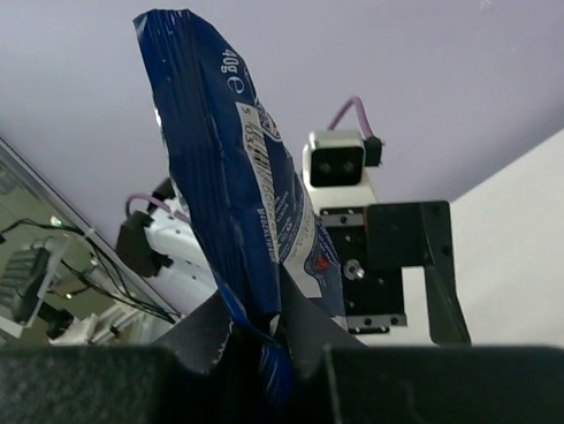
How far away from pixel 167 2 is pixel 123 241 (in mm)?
422

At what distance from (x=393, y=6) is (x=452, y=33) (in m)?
0.124

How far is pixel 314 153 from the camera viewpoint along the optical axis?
0.348 m

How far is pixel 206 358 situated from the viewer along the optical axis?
0.070 metres

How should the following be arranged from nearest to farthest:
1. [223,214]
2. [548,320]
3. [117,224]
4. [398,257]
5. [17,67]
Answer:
[223,214] < [398,257] < [548,320] < [17,67] < [117,224]

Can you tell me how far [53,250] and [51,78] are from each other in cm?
32.7

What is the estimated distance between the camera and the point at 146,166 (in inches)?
33.23

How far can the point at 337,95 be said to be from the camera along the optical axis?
0.830 m

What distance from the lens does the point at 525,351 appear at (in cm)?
3.4

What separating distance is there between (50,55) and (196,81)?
0.772 meters

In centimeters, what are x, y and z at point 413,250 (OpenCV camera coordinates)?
(9.9, 2.9, 34.3)

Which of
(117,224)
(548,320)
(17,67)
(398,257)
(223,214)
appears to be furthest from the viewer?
(117,224)

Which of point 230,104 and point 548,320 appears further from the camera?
point 548,320

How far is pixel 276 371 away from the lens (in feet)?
0.304

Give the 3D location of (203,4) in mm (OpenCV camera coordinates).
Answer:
(-132, -348, 743)

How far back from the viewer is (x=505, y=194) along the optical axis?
2.696 ft

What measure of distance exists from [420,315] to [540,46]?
54.8 centimetres

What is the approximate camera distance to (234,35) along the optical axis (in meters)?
0.768

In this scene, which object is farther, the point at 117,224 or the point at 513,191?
the point at 117,224

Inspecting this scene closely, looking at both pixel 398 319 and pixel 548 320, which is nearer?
pixel 398 319

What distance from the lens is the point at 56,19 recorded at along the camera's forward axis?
72.3 centimetres

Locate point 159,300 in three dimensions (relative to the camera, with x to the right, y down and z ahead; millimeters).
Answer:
(-267, 191, 972)

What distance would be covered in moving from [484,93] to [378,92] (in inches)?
8.18
